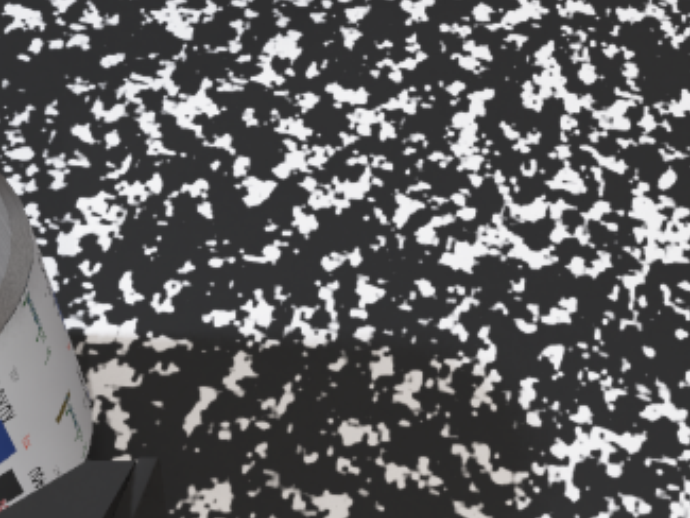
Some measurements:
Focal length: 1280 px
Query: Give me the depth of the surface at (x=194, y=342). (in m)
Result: The depth is 0.423 m.
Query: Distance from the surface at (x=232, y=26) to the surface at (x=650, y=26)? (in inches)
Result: Estimated: 6.4 in.
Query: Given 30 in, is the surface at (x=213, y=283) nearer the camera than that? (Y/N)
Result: Y
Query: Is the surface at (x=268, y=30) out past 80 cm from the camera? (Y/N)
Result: N
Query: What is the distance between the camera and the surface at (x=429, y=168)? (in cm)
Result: 46.1 cm or so.
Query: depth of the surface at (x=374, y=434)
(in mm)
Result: That's 408 mm.
